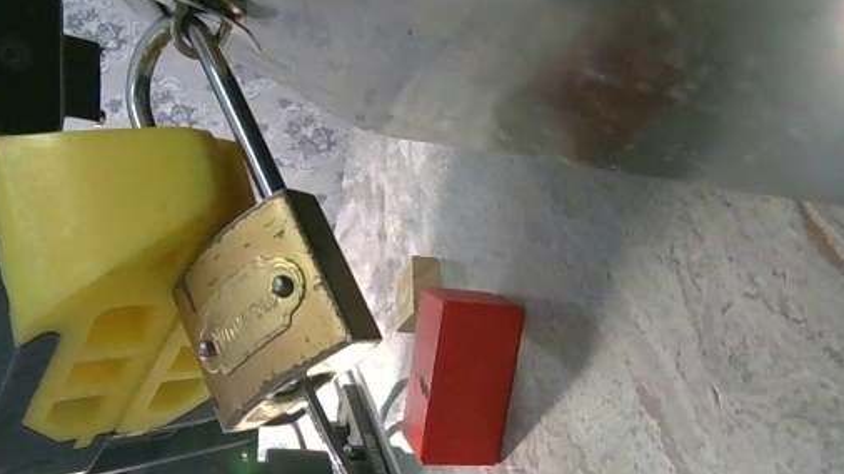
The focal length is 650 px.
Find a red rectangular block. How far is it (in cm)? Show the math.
Pixel: (464, 374)
Edge pixels: (450, 465), (474, 293)
Apparent size = sqrt((474 - 450)^2 + (465 - 293)^2) = 174 px
Physical size: about 6.1 cm
Depth = focal length * physical size / apparent size = 650 * 6.1 / 174 = 22.8 cm
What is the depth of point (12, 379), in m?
0.098
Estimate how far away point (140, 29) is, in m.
0.552
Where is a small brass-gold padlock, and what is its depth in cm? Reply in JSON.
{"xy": [266, 307], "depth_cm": 9.2}
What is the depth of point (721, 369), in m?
0.136
